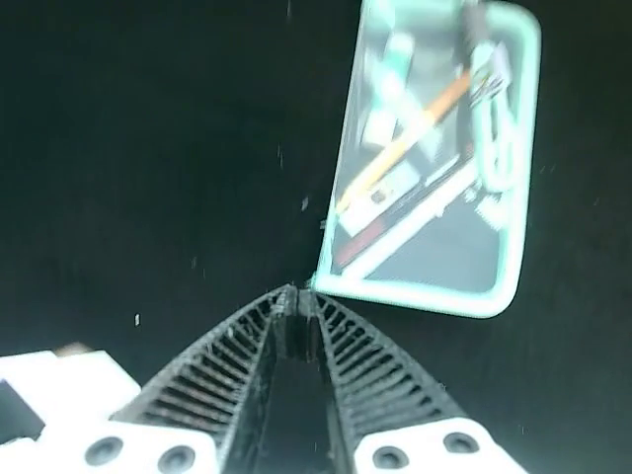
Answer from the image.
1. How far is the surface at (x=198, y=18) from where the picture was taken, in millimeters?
~395 millimeters
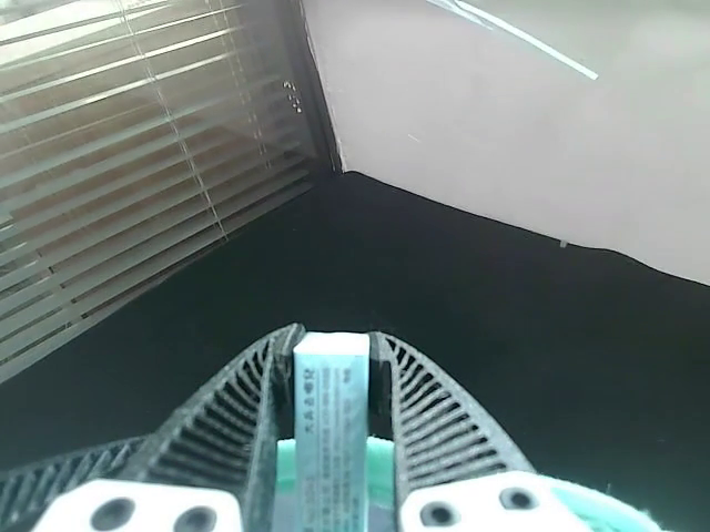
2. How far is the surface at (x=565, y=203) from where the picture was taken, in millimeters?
~473 millimeters
